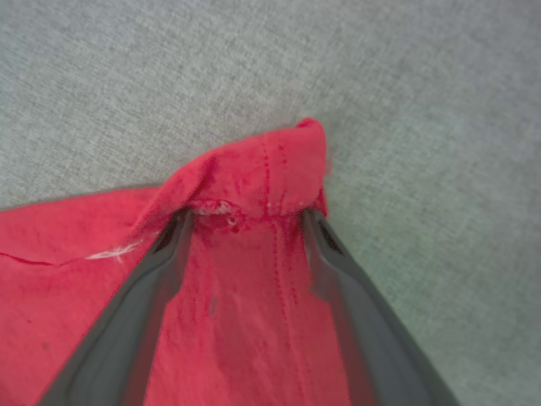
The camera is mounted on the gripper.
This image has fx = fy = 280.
deeper object, the spot at pixel (50, 292) vs the spot at pixel (137, 338)	spot at pixel (50, 292)
the spot at pixel (288, 268) camera depth (cm)	10
the spot at pixel (290, 268) ↔ the spot at pixel (321, 341) distance (cm)	3
the spot at pixel (290, 268) distance to camera (cm)	10
depth of the spot at pixel (321, 341) (cm)	11
measured depth of the spot at pixel (464, 349) (cm)	11
the spot at pixel (428, 78) camera depth (cm)	10
